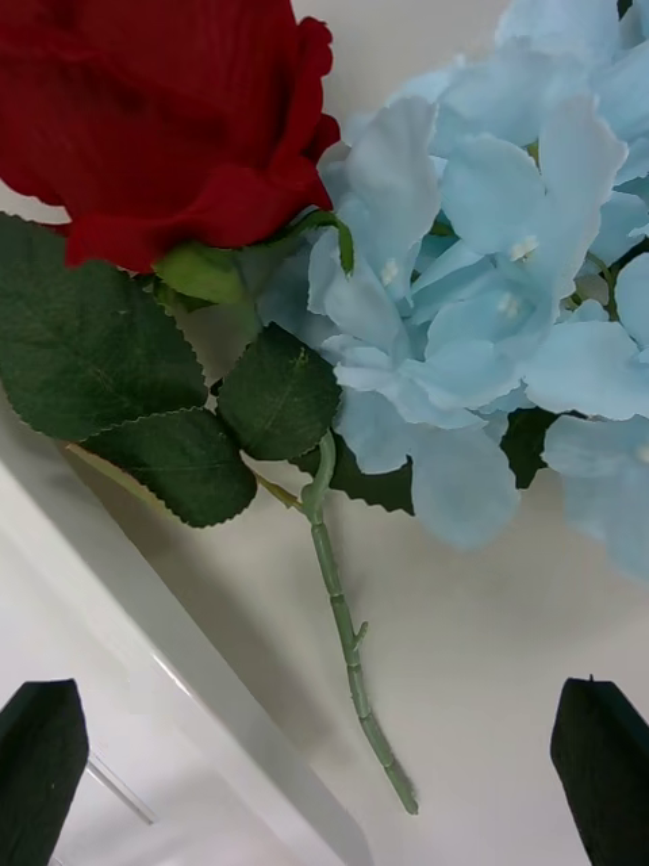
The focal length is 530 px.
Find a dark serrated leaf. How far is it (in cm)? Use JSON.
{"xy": [195, 464], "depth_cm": 14.2}
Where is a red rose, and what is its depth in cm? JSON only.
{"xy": [169, 85], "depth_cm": 9.2}
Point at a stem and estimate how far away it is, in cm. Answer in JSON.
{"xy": [311, 497], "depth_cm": 16.8}
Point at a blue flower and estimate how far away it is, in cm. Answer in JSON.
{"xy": [605, 479], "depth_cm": 11.6}
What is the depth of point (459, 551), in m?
0.200
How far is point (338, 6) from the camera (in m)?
0.144
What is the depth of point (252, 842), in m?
0.219
